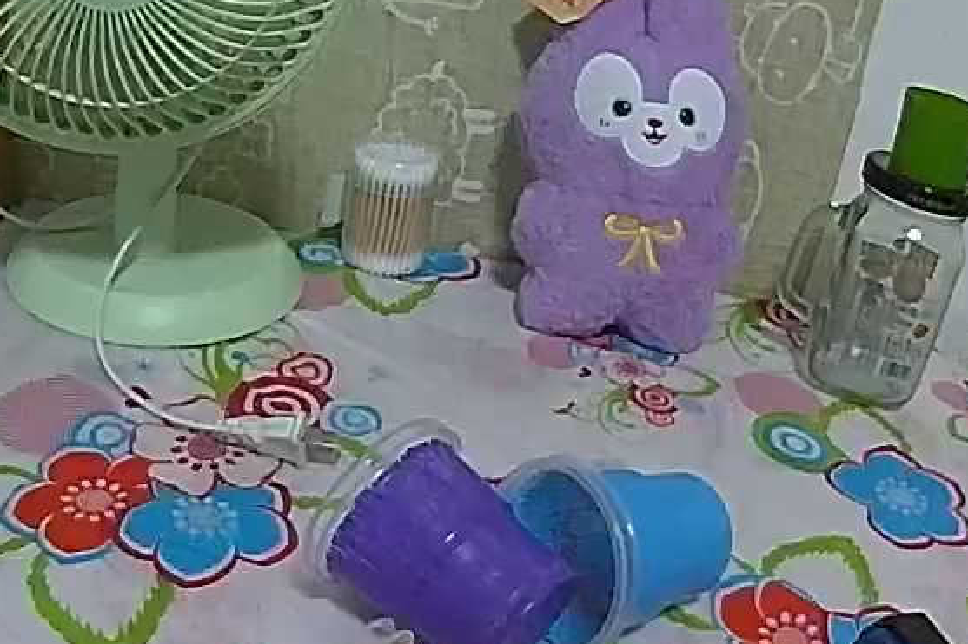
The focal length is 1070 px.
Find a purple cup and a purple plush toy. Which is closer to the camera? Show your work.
Purple cup: pixel (450, 554), depth: about 35.9 cm
Purple plush toy: pixel (635, 165), depth: about 59.4 cm
Depths: 35.9 < 59.4
Answer: purple cup
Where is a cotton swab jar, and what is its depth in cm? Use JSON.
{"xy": [388, 205], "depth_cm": 66.1}
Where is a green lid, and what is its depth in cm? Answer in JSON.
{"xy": [939, 138], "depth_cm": 54.2}
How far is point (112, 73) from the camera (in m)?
0.46
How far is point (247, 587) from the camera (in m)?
0.40
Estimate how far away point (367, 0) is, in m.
0.65
